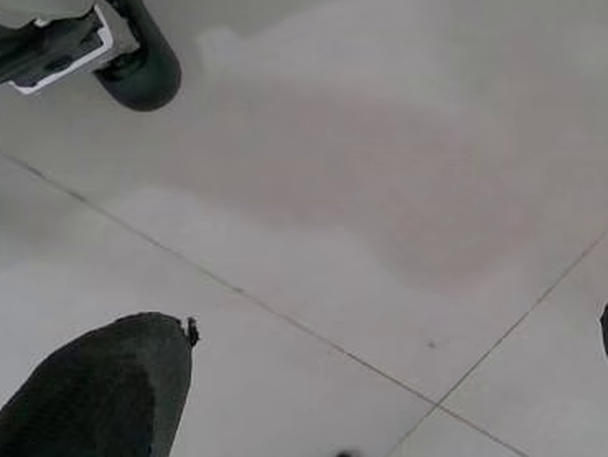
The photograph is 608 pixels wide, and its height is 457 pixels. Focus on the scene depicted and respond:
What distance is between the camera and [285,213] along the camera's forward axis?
629 mm

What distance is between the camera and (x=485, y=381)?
0.739 metres

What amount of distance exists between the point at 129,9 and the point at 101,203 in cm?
19.1

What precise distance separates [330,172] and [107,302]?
248 mm

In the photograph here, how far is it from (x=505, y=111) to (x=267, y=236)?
0.251 m

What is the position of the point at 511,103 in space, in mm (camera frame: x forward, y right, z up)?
(610, 192, 116)

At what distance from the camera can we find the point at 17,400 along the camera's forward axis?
0.074 metres

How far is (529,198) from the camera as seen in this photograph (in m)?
0.650

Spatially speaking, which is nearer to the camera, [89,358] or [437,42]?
[89,358]

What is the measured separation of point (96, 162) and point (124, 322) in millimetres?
532

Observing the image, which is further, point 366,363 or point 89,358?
point 366,363

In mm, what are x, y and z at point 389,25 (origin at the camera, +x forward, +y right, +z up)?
(573, 74, 174)

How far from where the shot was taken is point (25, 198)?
0.605 m

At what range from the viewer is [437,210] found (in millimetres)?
643

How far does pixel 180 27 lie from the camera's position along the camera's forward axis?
1.837ft

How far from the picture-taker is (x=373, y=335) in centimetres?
69.3

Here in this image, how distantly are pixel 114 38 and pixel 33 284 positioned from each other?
0.321m

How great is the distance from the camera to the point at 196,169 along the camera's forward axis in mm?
606

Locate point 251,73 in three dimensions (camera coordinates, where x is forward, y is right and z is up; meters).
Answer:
(0.578, -0.045, 0.132)

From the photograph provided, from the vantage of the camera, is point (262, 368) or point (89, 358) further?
point (262, 368)

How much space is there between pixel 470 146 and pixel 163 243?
0.988ft
